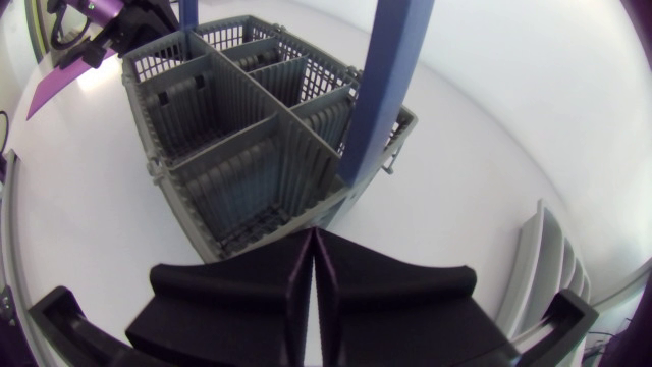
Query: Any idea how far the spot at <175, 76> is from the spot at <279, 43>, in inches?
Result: 4.9 in.
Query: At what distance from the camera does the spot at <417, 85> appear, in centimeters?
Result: 43.1 cm.
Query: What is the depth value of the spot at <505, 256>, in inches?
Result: 9.0 in.
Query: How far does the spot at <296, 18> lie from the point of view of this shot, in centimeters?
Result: 53.8 cm.
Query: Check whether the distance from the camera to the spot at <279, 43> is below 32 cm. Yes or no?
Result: Yes.
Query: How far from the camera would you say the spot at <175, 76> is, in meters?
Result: 0.188 m.
